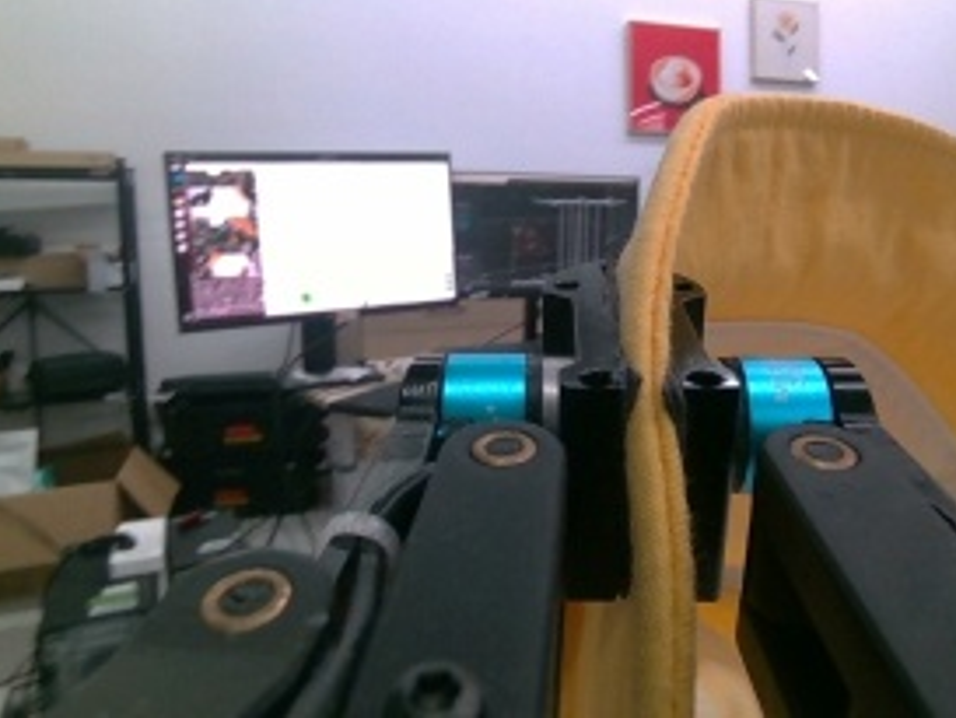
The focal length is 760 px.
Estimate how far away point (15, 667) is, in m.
1.704
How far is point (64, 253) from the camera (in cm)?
260.5
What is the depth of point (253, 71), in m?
2.896
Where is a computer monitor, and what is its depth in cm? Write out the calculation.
Pixel: (313, 232)
Opposite edges: (173, 260), (453, 260)
Size in the image = 453 - 173 = 280 px
Real size ≈ 60.6 cm
Depth = focal length × real size / size in the image = 760 × 60.6 / 280 = 164.5 cm
